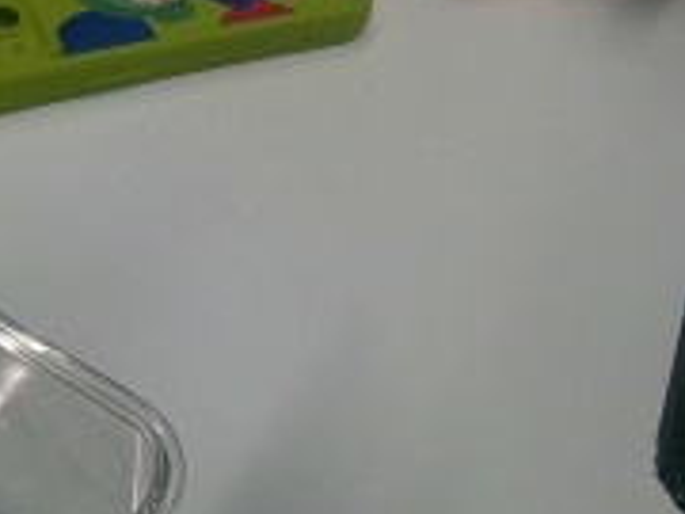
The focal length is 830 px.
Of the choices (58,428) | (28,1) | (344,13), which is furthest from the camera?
(344,13)

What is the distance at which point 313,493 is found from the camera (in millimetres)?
179

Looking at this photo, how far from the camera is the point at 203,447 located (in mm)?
178

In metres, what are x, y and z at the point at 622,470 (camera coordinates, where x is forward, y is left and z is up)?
(0.204, -0.062, -0.049)

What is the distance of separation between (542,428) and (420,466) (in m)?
0.03

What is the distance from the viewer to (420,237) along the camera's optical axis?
0.23 metres

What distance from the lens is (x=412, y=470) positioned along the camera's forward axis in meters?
0.19

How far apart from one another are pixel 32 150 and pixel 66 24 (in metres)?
0.04

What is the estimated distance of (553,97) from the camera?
0.942ft

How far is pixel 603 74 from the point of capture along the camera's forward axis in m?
0.30

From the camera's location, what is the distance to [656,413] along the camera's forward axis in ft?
0.71

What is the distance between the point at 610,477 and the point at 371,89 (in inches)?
5.23

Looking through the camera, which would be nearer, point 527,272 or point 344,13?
point 527,272

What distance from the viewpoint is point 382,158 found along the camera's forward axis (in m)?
0.25

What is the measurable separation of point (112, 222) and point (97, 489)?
0.07 metres

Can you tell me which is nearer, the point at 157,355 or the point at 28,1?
the point at 157,355

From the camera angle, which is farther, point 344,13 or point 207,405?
point 344,13

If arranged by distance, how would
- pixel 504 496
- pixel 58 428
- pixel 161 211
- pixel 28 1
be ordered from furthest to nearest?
pixel 28 1, pixel 161 211, pixel 504 496, pixel 58 428

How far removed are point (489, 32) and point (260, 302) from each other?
0.493ft

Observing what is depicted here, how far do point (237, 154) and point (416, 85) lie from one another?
7.1 cm

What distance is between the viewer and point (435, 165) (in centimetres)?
25.3

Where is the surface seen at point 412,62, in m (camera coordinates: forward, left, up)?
(0.281, -0.022, 0.064)

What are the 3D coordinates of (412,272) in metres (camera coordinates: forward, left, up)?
(0.225, -0.017, -0.004)
